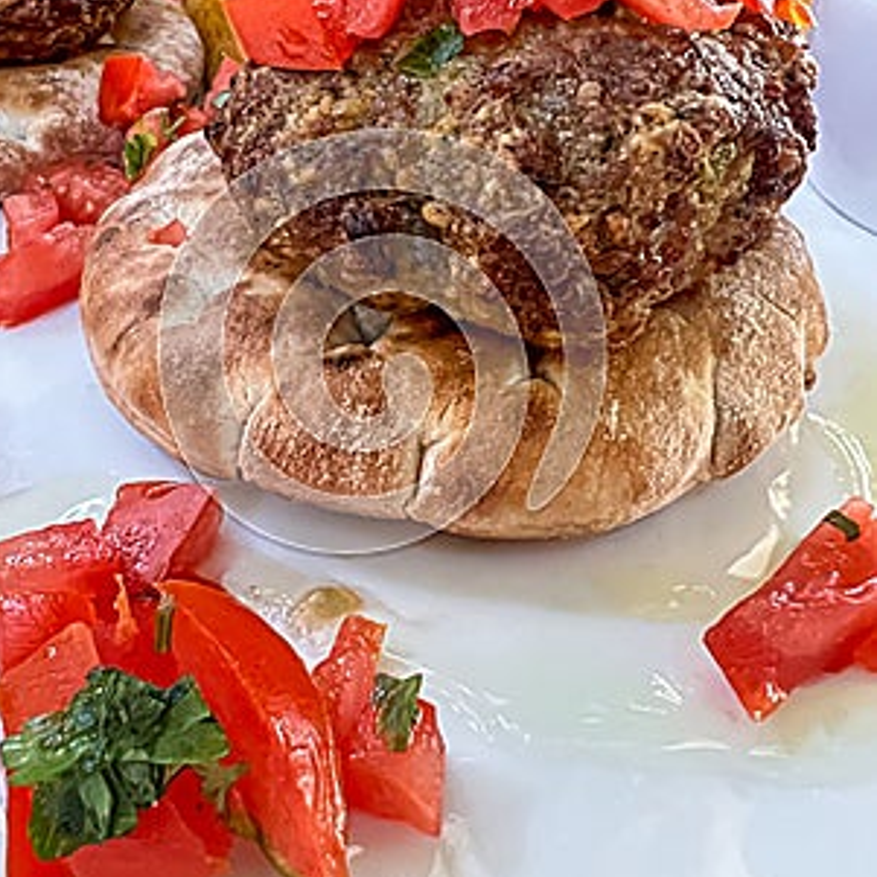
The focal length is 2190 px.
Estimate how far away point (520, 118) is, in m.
0.319
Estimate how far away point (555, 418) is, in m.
0.326
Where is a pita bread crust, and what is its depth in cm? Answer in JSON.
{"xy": [252, 429], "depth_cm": 33.3}
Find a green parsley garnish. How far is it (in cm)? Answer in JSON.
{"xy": [109, 756], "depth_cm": 27.3}
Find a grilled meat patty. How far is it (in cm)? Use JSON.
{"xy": [560, 126], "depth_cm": 31.7}
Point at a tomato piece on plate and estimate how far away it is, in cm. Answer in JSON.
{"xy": [269, 735], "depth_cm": 28.1}
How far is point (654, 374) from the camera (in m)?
0.333
